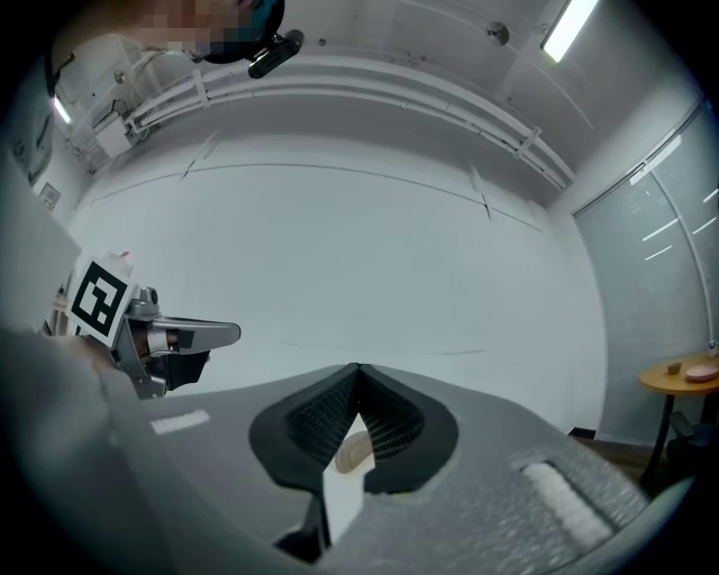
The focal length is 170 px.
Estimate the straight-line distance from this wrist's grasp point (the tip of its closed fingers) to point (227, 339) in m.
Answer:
0.166

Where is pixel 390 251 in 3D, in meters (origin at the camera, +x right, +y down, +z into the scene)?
(0.150, -0.171, 0.836)

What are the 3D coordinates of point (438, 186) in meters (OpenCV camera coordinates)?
(0.543, -0.682, 1.024)

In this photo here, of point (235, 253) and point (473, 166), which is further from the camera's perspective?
point (473, 166)

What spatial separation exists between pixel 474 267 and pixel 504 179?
1.401m

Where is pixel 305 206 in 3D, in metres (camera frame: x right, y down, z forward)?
(-0.299, -0.426, 0.844)

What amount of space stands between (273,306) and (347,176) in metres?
0.852

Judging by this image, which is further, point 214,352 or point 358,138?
point 358,138

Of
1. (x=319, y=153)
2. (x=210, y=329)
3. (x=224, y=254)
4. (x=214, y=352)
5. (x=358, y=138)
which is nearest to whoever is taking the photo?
(x=210, y=329)

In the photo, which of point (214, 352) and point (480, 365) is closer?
point (214, 352)

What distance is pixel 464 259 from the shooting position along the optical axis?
885 millimetres

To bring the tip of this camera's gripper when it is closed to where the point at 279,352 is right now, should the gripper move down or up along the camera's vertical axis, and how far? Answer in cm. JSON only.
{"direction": "down", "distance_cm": 22.5}

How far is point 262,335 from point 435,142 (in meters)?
2.067

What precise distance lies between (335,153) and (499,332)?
1566 mm

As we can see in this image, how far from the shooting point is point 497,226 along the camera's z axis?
1.021 meters

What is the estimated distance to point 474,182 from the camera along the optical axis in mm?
1163

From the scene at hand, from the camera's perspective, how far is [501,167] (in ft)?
4.465

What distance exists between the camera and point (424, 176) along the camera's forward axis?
1.029m

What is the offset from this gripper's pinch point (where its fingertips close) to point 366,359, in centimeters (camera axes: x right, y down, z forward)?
(3.3, 26.1, 56.9)

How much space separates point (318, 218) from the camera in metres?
0.834

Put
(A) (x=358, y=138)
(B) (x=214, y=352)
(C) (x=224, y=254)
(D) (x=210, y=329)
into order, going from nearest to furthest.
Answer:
(D) (x=210, y=329) → (B) (x=214, y=352) → (C) (x=224, y=254) → (A) (x=358, y=138)

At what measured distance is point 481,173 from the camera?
1.227 metres

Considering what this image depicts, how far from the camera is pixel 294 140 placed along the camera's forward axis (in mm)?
1025

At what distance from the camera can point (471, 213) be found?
100.7 centimetres

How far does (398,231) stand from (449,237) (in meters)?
0.327

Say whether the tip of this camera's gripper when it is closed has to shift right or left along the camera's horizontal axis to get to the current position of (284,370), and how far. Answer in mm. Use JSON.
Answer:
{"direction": "left", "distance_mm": 302}

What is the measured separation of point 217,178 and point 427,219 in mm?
1406
